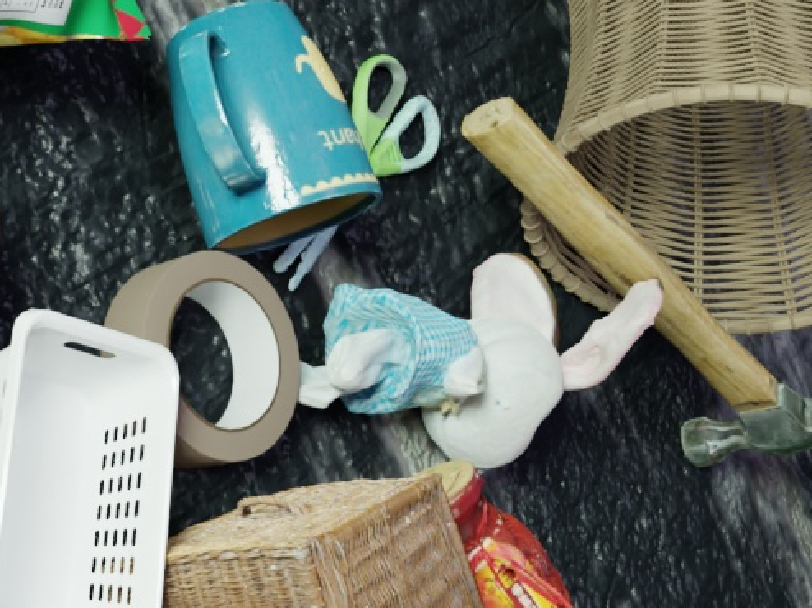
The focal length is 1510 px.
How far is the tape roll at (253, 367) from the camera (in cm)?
67.6
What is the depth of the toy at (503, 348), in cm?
75.5
